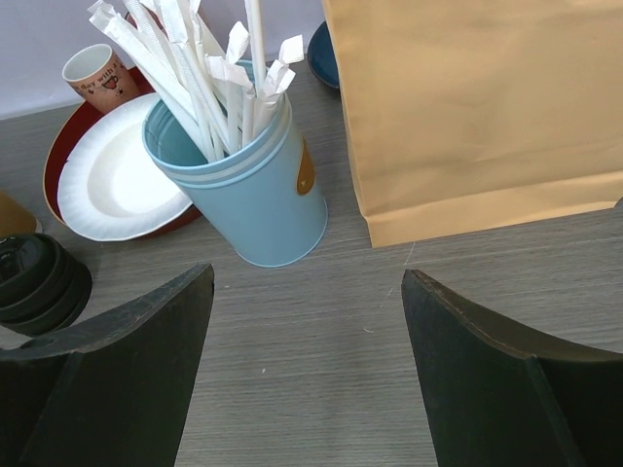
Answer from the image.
**How broad is the tan cup @ <95, 73>? Answer in a sentence.**
My estimate is 0.062 meters.

**Tell me how far it is between the red plate @ <85, 117> and the tan cup @ <95, 73>. Answer in a sentence.**
My estimate is 0.120 meters.

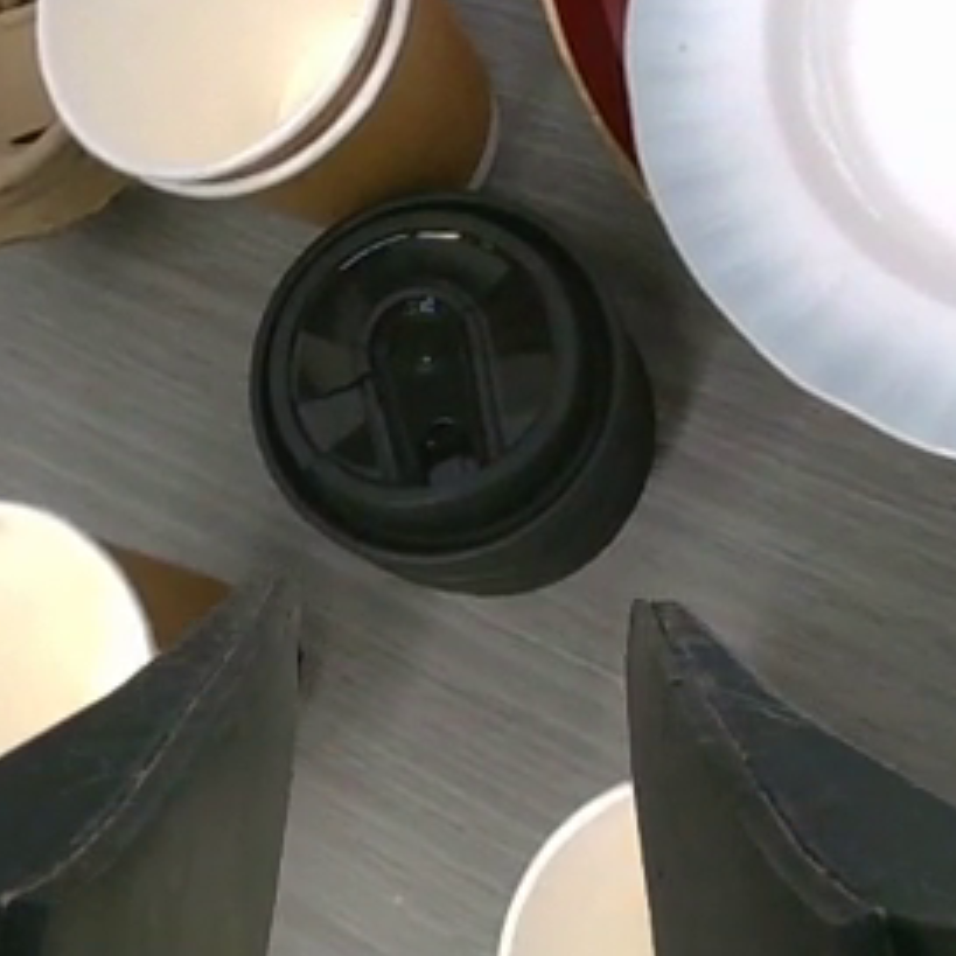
**How broad is the lid @ <432, 369>? Answer in a sentence.**
My estimate is 0.083 meters.

